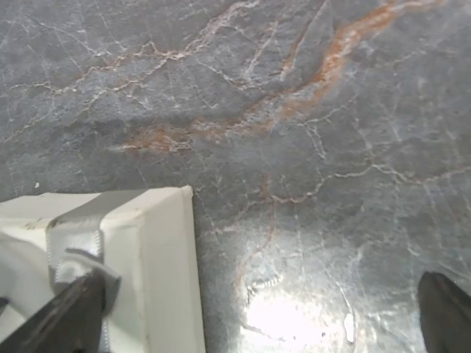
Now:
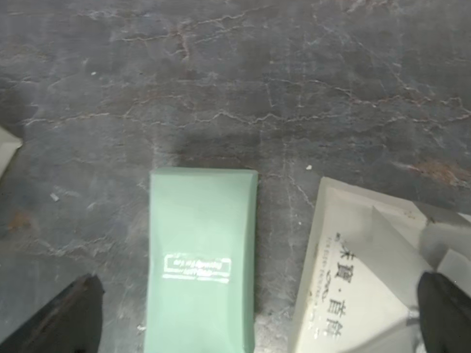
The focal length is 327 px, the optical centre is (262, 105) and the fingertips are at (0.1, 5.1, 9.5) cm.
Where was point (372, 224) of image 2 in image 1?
out of view
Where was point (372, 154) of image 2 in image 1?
[88, 147]
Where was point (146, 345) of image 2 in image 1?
out of view
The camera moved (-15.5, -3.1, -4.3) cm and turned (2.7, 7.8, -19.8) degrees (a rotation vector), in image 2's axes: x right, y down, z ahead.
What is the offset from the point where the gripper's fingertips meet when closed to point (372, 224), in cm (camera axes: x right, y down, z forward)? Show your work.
In image 1: out of view, so can't triangulate
Depth ≈ 13.5 cm
Right of the camera ≈ 4.5 cm
Down from the camera ≈ 4.6 cm
Offset = (right, down, depth) - fingertips = (4.5, 4.6, 13.5) - (0.1, 5.1, 9.5) = (4.4, -0.5, 4.0) cm
Between the fingers? no
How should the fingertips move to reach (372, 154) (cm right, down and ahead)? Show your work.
In image 1: (88, 147)
Lens distortion: small
With the camera's turn undone = (88, 147) rotated by (-2.7, -7.8, 19.8) degrees = (19, 91)
Disparity in x = 19 - 372 = -353 px
Pixels from centre = 19 - 262 = -243 px
Depth = (focal length * move right - pixels from centre * move ahead) / disparity = (327 * (-15.5) - (-243) * (-4.3)) / (-353) = (-5068.5 - 1044.9) / (-353) = -6113.4 / (-353) = 17.3 cm
Right of the camera ≈ 5.8 cm
Down from the camera ≈ 2.4 cm
Offset = (right, down, depth) - fingertips = (5.8, 2.4, 17.3) - (0.1, 5.1, 9.5) = (5.7, -2.7, 7.8) cm
Between the fingers? no
